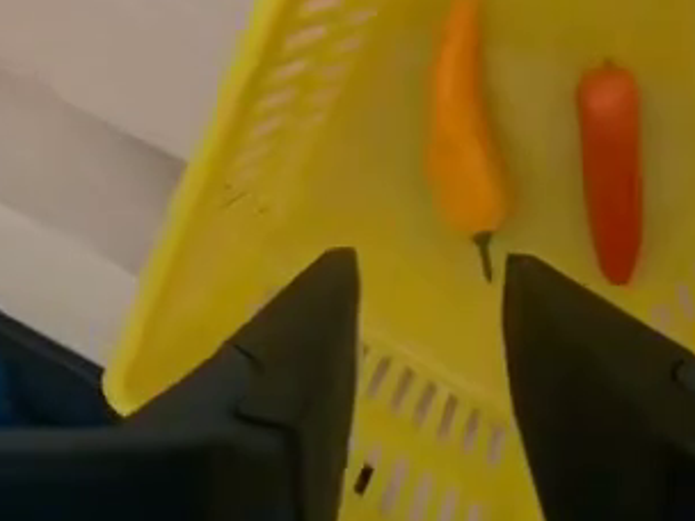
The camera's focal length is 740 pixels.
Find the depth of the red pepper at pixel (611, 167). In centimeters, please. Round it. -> The camera is 16 cm from the red pepper at pixel (611, 167).
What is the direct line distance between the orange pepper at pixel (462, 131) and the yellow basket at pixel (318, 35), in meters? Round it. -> Somewhere around 0.04 m.
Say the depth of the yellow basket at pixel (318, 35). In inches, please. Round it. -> Maybe 6 in.
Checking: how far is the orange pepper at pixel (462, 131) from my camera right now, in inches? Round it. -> It's roughly 7 in from the lens.
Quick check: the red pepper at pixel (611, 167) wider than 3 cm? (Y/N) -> N
